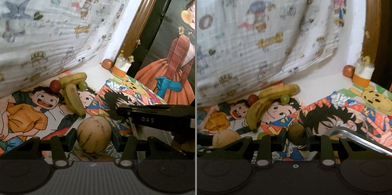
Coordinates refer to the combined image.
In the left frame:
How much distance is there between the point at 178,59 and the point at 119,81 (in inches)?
23.83

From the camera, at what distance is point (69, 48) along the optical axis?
0.819ft

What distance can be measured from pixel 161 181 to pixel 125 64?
56.5 centimetres

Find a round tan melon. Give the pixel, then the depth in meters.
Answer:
(93, 134), 0.126 meters

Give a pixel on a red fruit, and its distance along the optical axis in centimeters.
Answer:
[55,85], 24.3 centimeters

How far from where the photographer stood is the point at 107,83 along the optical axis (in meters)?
0.447

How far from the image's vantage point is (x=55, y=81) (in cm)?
24.9

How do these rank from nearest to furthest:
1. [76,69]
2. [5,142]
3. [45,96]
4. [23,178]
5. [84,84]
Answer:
[23,178], [5,142], [45,96], [84,84], [76,69]

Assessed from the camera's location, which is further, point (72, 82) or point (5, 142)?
point (72, 82)

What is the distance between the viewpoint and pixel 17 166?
4.3 centimetres

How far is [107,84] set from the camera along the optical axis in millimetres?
438

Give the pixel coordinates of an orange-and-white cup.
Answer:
(121,67)

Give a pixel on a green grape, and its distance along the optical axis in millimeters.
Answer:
[83,85], 311 millimeters

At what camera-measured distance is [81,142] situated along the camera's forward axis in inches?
5.06

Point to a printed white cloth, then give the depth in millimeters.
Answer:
(32, 37), 136 millimeters

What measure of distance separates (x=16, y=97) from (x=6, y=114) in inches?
1.93

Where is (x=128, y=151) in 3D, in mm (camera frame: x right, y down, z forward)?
(23, 39, 73)

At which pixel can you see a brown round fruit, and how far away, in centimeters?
(107,63), 60.6 centimeters

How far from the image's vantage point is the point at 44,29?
147mm

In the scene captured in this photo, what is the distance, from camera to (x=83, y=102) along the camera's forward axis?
0.888 feet

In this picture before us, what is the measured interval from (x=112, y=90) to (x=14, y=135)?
0.350 metres

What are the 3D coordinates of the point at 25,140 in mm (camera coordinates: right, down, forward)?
(-103, 60, 126)

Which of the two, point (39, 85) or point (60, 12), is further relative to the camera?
point (39, 85)
